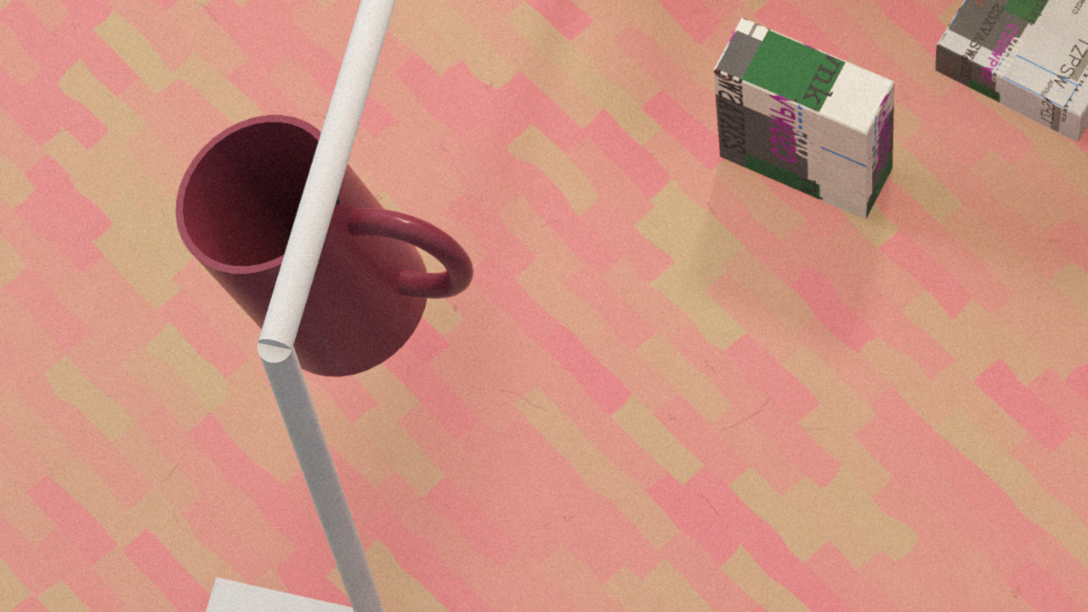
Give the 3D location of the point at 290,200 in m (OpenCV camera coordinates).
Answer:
(-0.098, -0.041, 1.530)

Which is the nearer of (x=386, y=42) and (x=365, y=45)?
(x=365, y=45)

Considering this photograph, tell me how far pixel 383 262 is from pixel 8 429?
0.35 m

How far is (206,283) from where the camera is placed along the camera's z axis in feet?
5.93

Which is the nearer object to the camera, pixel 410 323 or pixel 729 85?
pixel 410 323

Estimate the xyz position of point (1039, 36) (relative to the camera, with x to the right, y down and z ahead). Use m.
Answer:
(0.224, -0.122, 1.796)

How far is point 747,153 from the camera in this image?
1795 mm

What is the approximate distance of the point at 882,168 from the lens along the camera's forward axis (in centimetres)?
178.2

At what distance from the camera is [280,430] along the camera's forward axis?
177.8cm

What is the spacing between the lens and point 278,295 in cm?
140.6

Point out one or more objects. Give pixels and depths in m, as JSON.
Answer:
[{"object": "mug", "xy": [355, 259], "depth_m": 1.476}]

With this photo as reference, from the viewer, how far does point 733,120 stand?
1769 millimetres

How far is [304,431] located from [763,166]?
1.307 ft

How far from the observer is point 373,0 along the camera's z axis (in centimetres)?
144.8

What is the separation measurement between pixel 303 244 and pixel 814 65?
385mm

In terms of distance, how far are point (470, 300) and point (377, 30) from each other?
0.37 m

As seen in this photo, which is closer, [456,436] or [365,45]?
[365,45]

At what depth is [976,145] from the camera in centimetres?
180.8
